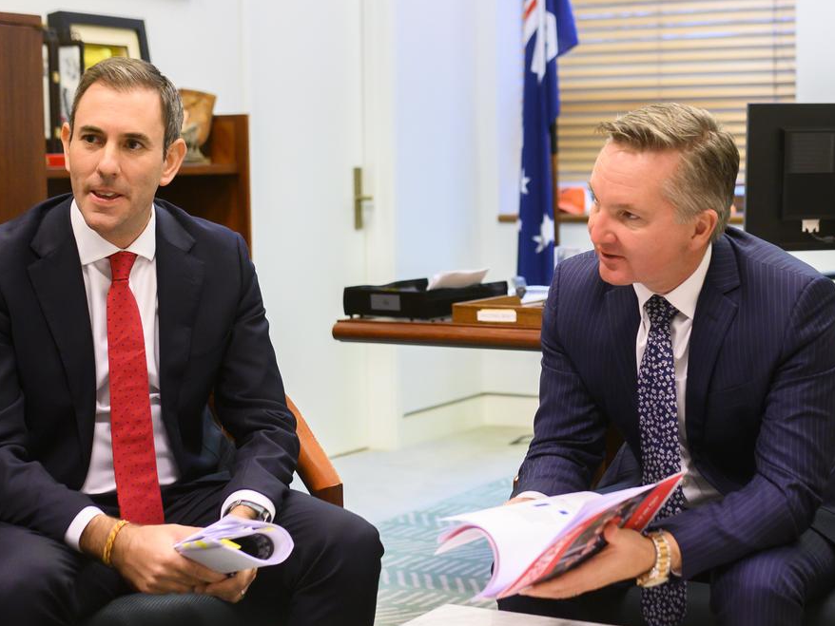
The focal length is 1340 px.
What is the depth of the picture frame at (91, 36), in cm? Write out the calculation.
Opposite edges: (46, 24), (147, 40)
Real size ≈ 32.1 cm
Size in the image = √((147 − 46)² + (40 − 24)²) = 102 px
Depth = focal length × real size / size in the image = 1340 × 32.1 / 102 = 421.7 cm
